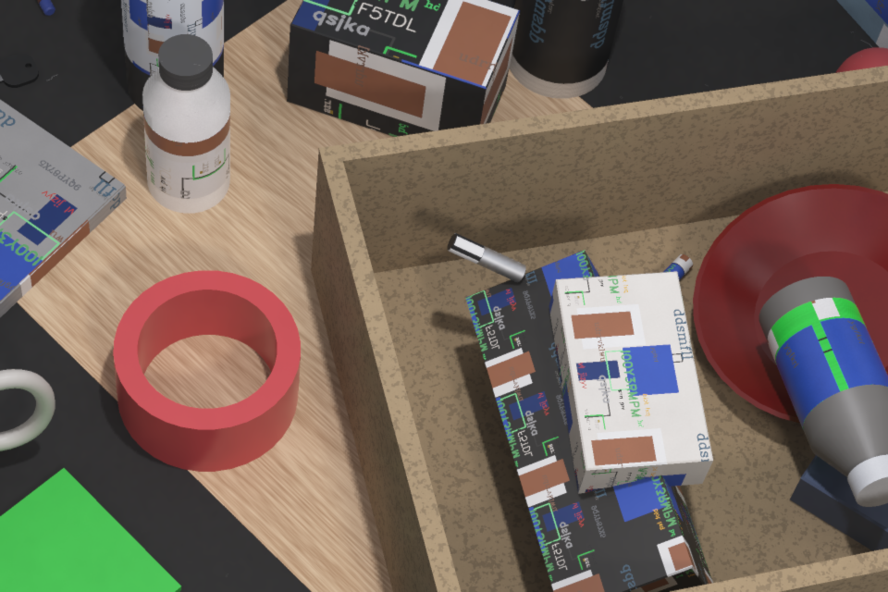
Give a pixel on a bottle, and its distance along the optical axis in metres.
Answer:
[187,127], 1.133 metres

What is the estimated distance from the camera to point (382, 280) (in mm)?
1186

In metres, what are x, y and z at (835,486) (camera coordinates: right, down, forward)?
(0.215, 0.105, 1.106)

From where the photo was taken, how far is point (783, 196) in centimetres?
118.8

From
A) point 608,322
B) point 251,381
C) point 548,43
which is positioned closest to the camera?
point 608,322

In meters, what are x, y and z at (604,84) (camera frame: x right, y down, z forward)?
(0.103, -0.135, 1.286)

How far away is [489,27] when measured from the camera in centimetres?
120.5

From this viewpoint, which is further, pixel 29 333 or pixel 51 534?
pixel 29 333

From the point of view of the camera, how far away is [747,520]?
1.12 metres

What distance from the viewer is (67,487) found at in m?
1.09

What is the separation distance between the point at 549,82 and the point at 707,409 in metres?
0.24

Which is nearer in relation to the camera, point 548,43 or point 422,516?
point 422,516

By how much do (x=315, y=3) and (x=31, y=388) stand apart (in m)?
0.31

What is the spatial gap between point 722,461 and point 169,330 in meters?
0.32

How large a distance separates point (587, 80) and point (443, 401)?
249 mm

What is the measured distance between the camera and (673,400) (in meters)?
1.03

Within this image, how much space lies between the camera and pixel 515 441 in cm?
105.8

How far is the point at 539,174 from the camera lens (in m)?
1.14
